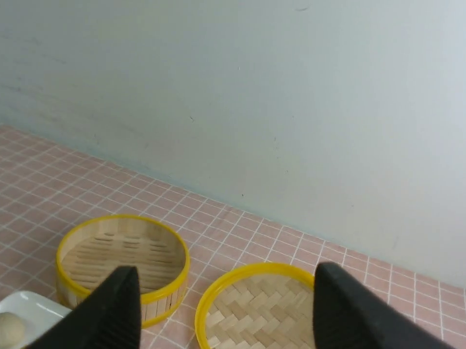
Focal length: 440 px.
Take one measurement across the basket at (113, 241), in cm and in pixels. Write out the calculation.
True size ≈ 22.7 cm
Edges: (57, 249), (186, 283)
Size in pixels = √((186 − 57)² + (283 − 249)²) = 133 px
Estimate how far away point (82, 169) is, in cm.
112.5
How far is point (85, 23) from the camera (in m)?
1.015
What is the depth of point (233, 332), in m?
0.705
